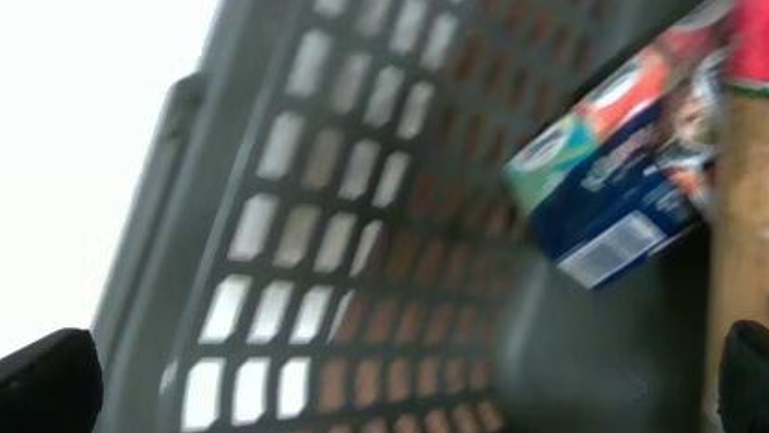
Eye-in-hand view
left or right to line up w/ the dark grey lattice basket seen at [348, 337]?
left
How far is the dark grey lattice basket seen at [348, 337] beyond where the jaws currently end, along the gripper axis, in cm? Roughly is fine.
15
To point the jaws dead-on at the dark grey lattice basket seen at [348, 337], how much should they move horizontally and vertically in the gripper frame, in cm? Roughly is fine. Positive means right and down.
[-2, 14]
